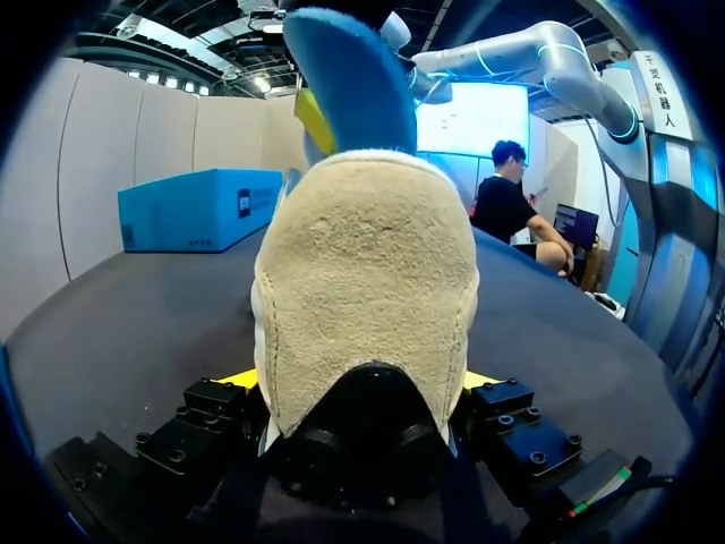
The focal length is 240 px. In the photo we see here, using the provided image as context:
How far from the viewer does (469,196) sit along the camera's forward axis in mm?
1946

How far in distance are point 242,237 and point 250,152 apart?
2.441 meters

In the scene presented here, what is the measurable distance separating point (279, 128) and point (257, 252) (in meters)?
2.531

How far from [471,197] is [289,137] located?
77.51 inches

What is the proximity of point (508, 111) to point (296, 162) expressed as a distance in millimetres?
2087

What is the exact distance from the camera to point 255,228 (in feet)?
1.603

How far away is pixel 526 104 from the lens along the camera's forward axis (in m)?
1.098

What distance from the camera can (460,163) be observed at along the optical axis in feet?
6.060

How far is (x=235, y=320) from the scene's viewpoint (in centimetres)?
19.1

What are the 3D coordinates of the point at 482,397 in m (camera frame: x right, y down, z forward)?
(0.040, 0.039, 0.064)

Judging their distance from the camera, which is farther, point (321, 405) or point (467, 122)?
point (467, 122)

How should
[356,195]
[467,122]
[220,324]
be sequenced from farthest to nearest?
1. [467,122]
2. [220,324]
3. [356,195]

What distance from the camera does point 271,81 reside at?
3224mm

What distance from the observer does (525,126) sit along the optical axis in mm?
1185

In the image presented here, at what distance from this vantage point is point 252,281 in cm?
26.5

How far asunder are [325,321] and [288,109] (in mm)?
2849

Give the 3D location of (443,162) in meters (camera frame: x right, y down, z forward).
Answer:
(0.738, -1.024, 1.872)

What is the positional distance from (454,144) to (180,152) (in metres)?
2.497

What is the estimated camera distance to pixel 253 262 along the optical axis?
325 millimetres

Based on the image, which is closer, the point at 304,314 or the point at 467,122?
the point at 304,314

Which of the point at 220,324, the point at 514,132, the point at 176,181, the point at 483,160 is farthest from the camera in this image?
the point at 483,160

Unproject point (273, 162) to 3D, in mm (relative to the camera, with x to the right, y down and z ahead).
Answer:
(-975, -1288, 2343)

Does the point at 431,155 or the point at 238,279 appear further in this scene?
the point at 431,155
